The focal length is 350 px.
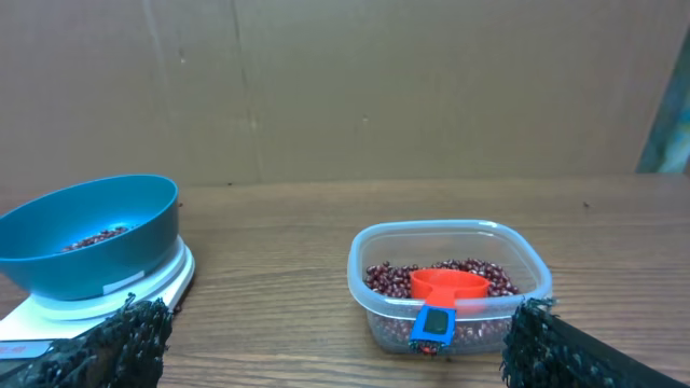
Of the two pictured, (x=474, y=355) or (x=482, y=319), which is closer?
(x=482, y=319)

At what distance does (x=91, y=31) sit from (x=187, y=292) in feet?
1.50

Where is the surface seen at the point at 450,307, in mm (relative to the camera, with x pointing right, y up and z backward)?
(72, -76, -231)

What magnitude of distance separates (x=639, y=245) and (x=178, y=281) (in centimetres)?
53.4

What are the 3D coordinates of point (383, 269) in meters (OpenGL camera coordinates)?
(0.041, -0.077, -0.349)

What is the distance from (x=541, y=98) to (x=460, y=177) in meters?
0.17

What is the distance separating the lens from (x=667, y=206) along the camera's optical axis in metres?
0.49

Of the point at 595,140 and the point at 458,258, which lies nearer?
the point at 458,258

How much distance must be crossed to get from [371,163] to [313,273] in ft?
0.88

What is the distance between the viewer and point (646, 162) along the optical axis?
58.6cm

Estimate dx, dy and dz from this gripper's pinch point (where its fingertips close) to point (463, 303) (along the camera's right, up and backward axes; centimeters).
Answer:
(8.7, -4.5, -15.5)

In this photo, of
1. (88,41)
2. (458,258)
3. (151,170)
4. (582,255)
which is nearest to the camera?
(458,258)

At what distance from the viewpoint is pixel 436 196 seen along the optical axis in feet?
1.83

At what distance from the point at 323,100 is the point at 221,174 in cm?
23.4

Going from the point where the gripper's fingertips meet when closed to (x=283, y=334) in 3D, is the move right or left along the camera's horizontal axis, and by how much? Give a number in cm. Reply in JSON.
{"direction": "left", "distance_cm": 5.5}

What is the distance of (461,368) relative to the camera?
0.28 metres

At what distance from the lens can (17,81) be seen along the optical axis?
0.59m

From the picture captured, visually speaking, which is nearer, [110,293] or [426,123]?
[110,293]

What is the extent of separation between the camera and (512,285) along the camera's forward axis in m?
0.32

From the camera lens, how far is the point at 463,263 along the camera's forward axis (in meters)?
0.35

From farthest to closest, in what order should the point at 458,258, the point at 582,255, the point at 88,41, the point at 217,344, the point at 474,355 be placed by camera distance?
1. the point at 88,41
2. the point at 582,255
3. the point at 458,258
4. the point at 217,344
5. the point at 474,355

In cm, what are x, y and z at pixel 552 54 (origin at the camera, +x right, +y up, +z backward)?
(31.6, 20.7, -52.1)

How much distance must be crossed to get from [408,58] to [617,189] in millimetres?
390

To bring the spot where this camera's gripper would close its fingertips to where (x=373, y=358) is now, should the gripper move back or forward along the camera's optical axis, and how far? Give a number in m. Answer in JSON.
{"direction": "forward", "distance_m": 0.202}

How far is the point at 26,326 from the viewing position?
318 mm

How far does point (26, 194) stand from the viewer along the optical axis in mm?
653

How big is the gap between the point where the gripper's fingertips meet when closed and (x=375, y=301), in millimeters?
173
